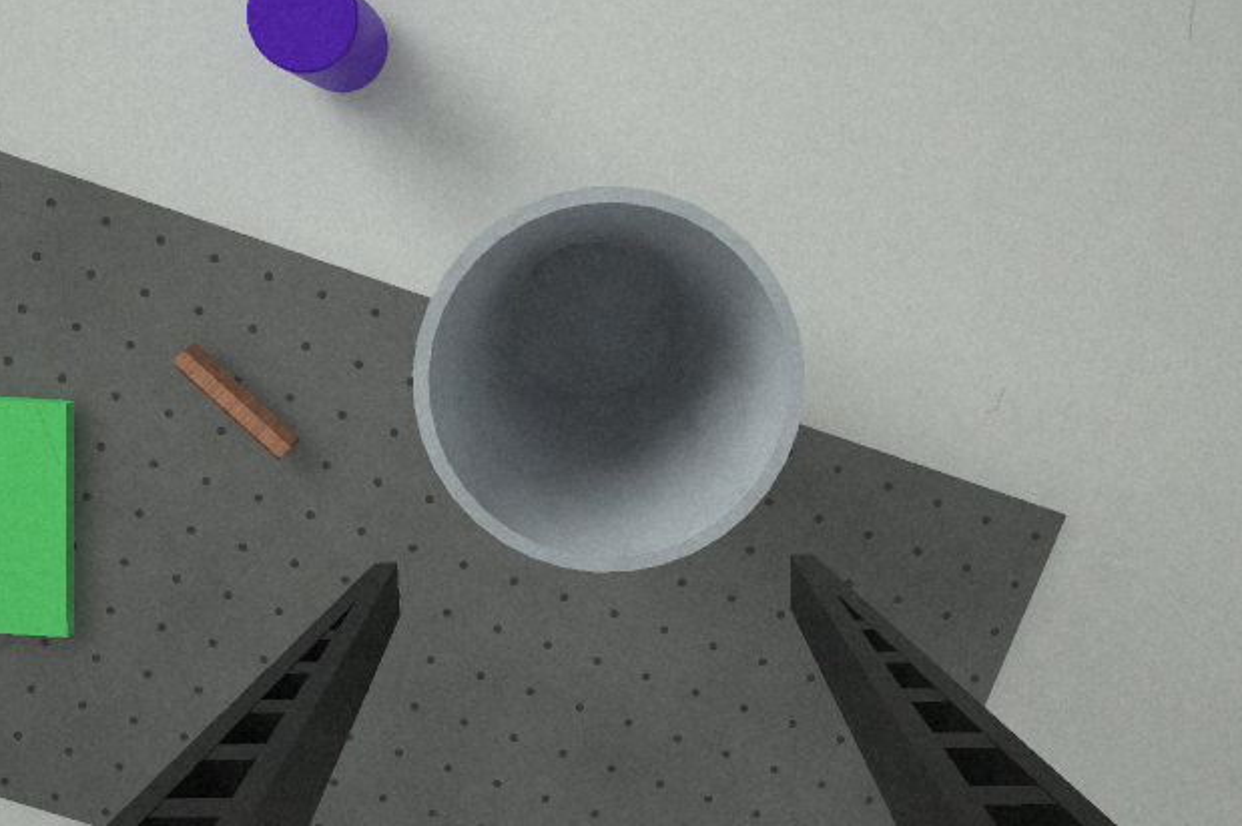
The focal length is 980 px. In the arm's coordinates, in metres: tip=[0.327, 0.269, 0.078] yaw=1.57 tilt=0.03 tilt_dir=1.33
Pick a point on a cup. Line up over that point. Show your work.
Cup: pixel (608, 379)
Going straight down, the gripper lands at: (580, 431)
Offset right in the image ≈ 0.010 m
Offset up in the image ≈ 0.007 m
Image right, in the arm's axes = (cos(yaw), sin(yaw)) = (cos(1.57), sin(1.57)) = (0.001, 1.000)
Image up, in the arm's axes = (-sin(yaw), cos(yaw)) = (-1.000, 0.001)
Move = offset right · image right + offset up · image up = 0.010 · (0.001, 1.000) + 0.007 · (-1.000, 0.001) = (-0.007, 0.010) m
Goal = tip + move = (0.327, 0.269) + (-0.007, 0.010) = (0.320, 0.279) m
Length of the move = √((-0.007)² + 0.010²) = 0.012 m
Lined up to begin with (within 0.02 m)? 0.012 < 0.02, so yes
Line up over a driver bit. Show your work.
Driver bit: pixel (235, 401)
Going straight down, the gripper lands at: (580, 431)
Offset right in the image ≈ -0.102 m
Offset up in the image ≈ 0.004 m
Image right, in the arm's axes = (cos(yaw), sin(yaw)) = (cos(1.57), sin(1.57)) = (0.001, 1.000)
Image up, in the arm's axes = (-sin(yaw), cos(yaw)) = (-1.000, 0.001)
Move = offset right · image right + offset up · image up = -0.102 · (0.001, 1.000) + 0.004 · (-1.000, 0.001) = (-0.004, -0.102) m
Goal = tip + move = (0.327, 0.269) + (-0.004, -0.102) = (0.323, 0.167) m
Length of the move = √((-0.004)² + (-0.102)²) = 0.102 m
Lined up to begin with (within 0.02 m)? 0.102 ≥ 0.02, so no
